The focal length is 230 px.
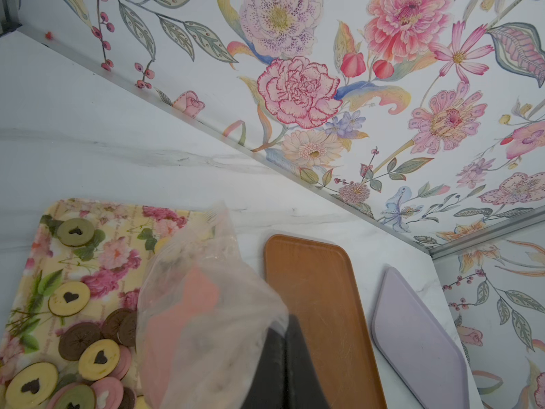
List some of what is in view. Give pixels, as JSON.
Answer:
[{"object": "clear ziploc bag", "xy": [203, 311]}]

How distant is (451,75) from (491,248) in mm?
612

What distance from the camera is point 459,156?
1.639ft

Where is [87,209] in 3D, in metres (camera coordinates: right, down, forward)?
(-0.218, 0.005, 0.286)

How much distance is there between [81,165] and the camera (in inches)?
12.22

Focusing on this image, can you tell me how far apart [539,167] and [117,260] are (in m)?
0.857

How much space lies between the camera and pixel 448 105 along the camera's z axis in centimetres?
41.3

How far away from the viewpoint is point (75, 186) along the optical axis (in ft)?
0.970

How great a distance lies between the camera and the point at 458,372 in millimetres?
541

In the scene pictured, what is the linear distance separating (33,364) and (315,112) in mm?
478

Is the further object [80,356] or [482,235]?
[482,235]

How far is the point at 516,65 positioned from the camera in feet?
1.152

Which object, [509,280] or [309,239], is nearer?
[309,239]

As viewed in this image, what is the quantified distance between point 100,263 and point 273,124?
0.359 metres

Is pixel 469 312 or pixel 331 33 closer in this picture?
pixel 331 33

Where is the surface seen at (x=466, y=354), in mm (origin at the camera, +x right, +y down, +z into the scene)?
(584, 423, 662)

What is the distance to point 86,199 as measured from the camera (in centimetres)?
29.6

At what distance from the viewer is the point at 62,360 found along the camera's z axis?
0.741ft
